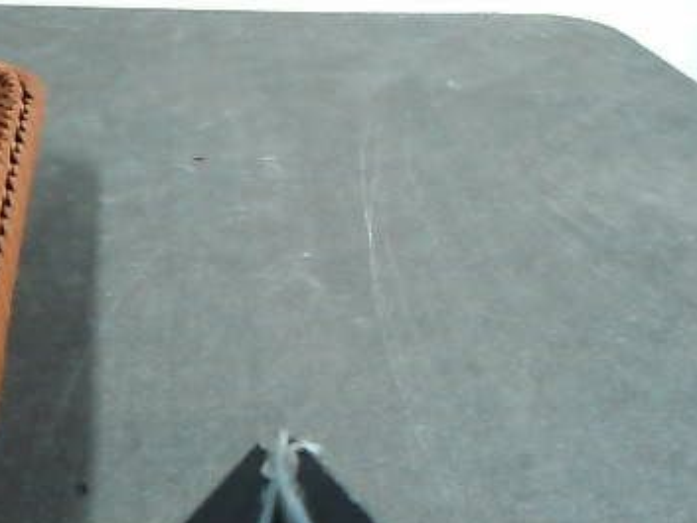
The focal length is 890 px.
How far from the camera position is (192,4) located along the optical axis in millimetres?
730

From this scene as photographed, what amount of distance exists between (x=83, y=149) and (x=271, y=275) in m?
0.158

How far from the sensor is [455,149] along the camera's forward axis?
1.779ft

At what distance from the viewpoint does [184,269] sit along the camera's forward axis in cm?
39.7

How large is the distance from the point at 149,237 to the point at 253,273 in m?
0.057

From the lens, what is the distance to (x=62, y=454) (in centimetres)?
28.9

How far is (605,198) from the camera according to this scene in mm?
506

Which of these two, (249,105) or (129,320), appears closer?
(129,320)

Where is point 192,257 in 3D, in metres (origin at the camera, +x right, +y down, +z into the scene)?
(-0.072, -0.002, 0.406)

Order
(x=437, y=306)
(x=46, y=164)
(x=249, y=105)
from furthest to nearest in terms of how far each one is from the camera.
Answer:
(x=249, y=105)
(x=46, y=164)
(x=437, y=306)

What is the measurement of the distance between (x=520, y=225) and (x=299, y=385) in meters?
0.181

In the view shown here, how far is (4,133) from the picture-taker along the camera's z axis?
0.342 m

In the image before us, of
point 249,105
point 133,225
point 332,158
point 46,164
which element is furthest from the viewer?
point 249,105

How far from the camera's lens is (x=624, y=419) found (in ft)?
1.124

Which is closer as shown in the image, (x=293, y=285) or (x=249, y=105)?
(x=293, y=285)

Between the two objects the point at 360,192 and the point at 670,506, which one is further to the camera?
the point at 360,192

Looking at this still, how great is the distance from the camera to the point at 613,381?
36.2 cm

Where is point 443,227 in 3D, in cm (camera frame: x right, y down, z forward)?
(4.8, -1.7, 45.7)

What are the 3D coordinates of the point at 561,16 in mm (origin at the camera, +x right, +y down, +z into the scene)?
(189, -218, 821)

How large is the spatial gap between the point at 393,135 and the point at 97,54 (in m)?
0.224

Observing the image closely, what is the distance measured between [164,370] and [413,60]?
411 millimetres

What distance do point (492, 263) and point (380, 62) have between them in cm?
28.1

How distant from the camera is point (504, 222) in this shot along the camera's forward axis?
46.8 cm
